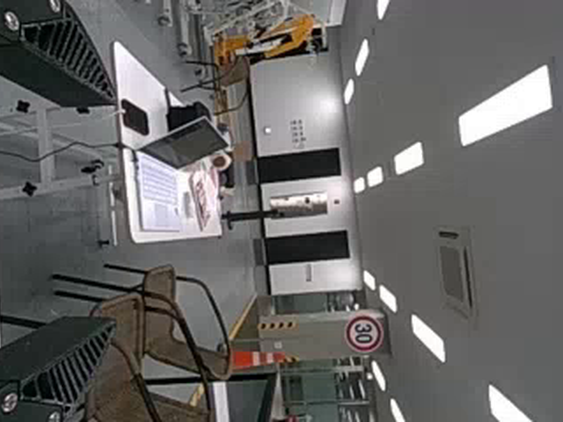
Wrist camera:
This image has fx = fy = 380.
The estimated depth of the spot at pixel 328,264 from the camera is 968.9 centimetres.
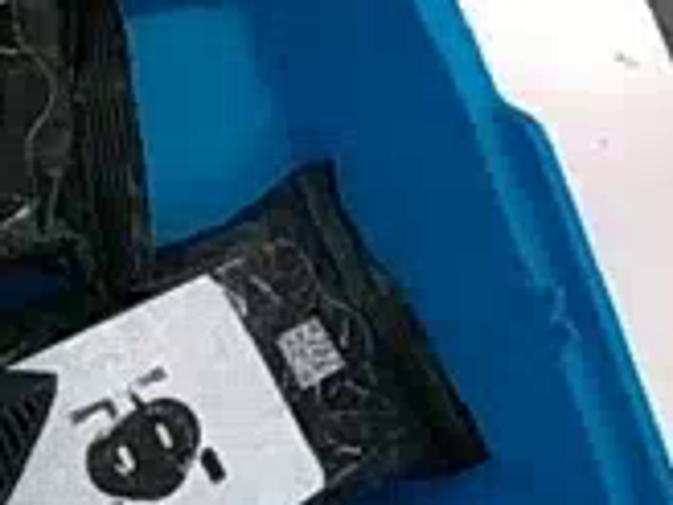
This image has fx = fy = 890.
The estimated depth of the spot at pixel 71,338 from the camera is 19.5 centimetres.
